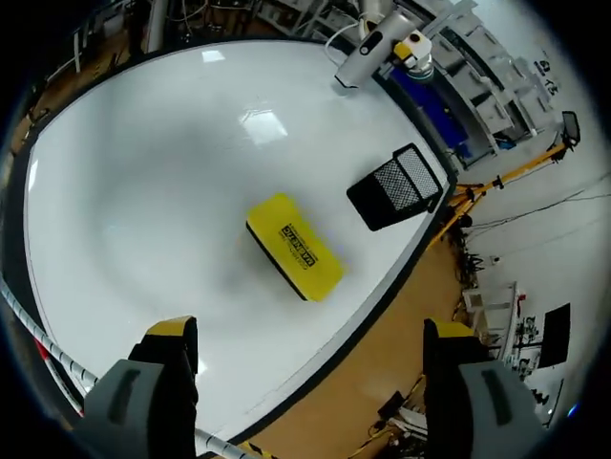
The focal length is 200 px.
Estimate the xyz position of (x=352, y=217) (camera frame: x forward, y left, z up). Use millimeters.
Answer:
(270, -58, 23)

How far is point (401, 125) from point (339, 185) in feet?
1.098

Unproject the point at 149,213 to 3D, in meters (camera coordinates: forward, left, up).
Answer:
(0.159, 0.167, 0.021)

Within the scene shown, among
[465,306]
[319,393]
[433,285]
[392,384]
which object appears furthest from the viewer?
[465,306]

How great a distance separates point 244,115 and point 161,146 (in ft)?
0.404

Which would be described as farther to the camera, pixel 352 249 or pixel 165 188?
pixel 352 249

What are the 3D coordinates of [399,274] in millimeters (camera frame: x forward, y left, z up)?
(287, -138, -63)

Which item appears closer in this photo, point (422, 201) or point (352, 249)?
point (422, 201)

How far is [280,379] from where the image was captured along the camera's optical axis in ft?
0.565

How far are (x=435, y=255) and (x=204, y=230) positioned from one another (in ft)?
6.570

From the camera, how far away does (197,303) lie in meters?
0.162

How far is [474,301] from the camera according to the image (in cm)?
190.1

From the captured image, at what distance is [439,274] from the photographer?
5.369 ft

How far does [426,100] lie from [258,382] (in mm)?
1944

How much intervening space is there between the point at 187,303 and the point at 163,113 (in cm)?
24.9

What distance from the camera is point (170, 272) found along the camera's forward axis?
15.7 centimetres

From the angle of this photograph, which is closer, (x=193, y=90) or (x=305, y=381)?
(x=305, y=381)

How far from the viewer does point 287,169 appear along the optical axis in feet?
0.803

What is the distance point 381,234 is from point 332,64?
472 millimetres

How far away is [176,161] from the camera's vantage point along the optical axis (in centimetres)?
18.3

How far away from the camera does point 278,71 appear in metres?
0.297

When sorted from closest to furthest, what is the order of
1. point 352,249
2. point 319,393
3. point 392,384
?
1. point 352,249
2. point 319,393
3. point 392,384

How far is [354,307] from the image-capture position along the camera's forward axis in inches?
9.21
